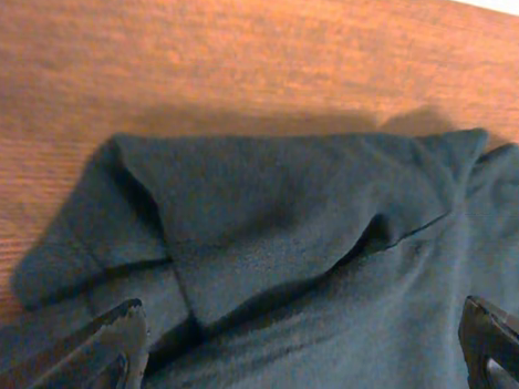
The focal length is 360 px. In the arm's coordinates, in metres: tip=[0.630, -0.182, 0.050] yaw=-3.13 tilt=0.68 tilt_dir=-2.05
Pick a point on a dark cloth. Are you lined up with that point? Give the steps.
Dark cloth: pixel (301, 249)
Where the gripper would land, going straight down: (269, 297)
Gap right in the image: about 0.010 m
Gap up in the image: about 0.016 m
Image right, in the arm's axes = (cos(yaw), sin(yaw)) = (cos(-3.13), sin(-3.13)) = (-1.000, -0.012)
Image up, in the arm's axes = (-sin(yaw), cos(yaw)) = (0.012, -1.000)
Move = gap right * image right + gap up * image up = 0.010 * (-1.000, -0.012) + 0.016 * (0.012, -1.000) = (-0.010, -0.016) m
Goal = tip + move = (0.630, -0.182) + (-0.010, -0.016) = (0.620, -0.198) m
Length of the move = sqrt((-0.010)^2 + (-0.016)^2) = 0.019 m
Lined up (within 0.02 m)? 0.019 < 0.02, so yes
